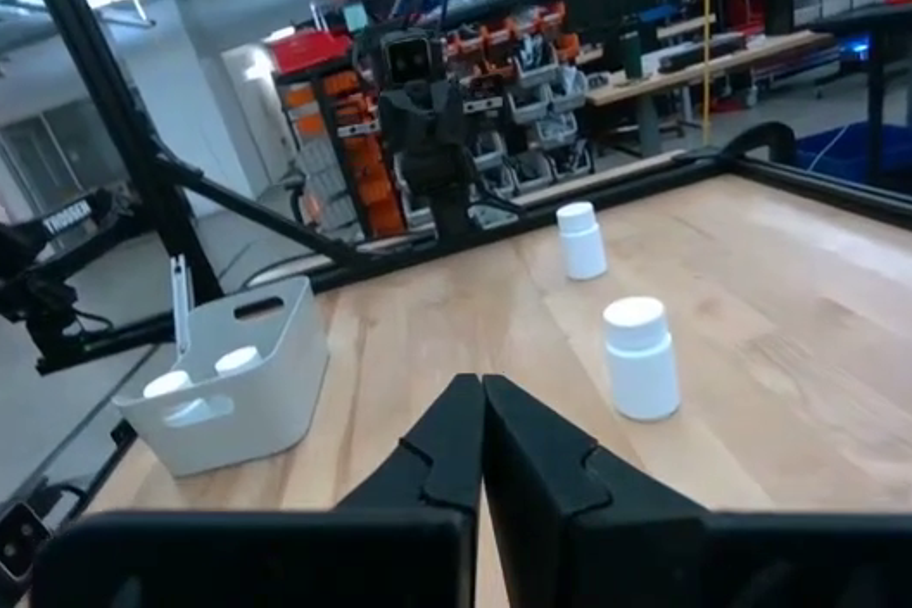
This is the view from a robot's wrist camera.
Along its longest axis, the bottle @ [636, 329] measures 8.0 centimeters.
From the viewpoint of this photo, the bottle @ [636, 329] is 33.6 centimeters away.
